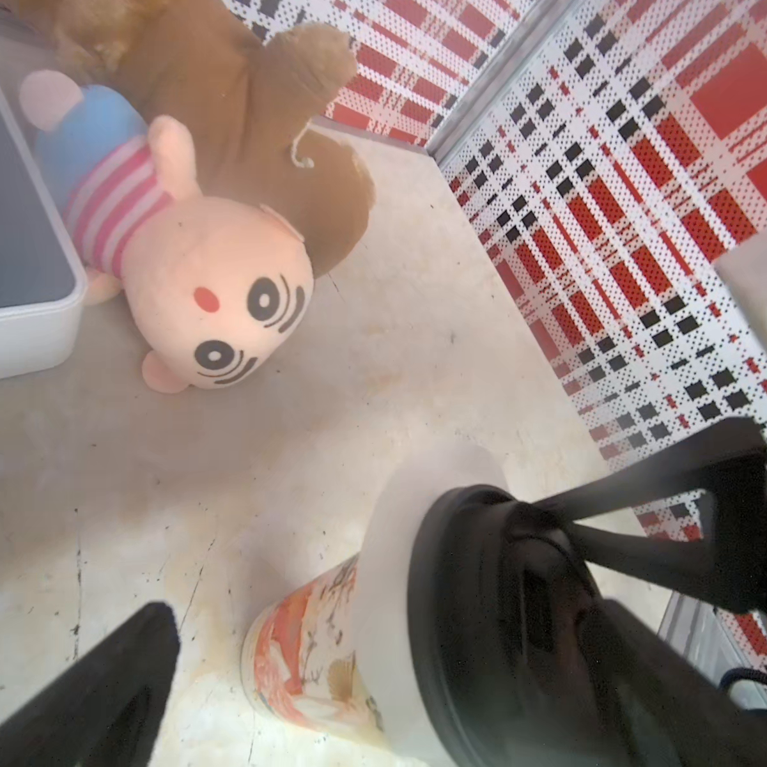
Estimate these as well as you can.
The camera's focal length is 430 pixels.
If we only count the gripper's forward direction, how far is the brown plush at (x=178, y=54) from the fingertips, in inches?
About 10in.

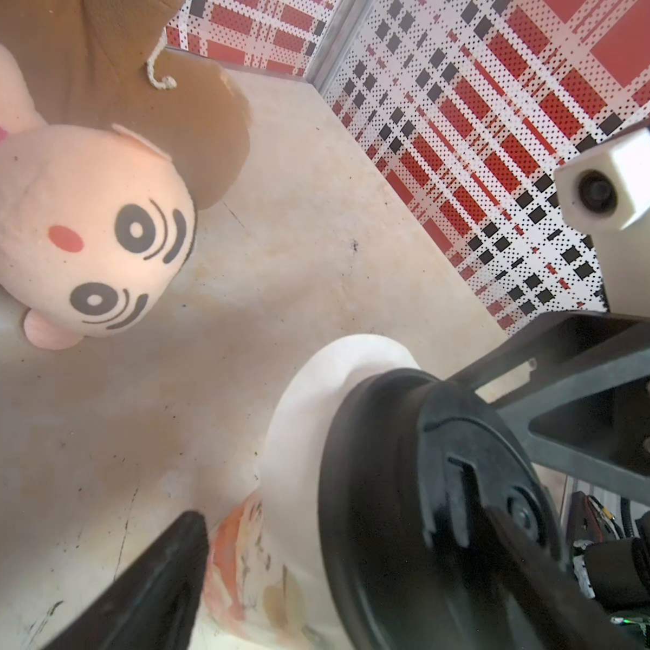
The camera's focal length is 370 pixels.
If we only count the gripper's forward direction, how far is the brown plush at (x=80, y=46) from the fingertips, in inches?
About 8in.

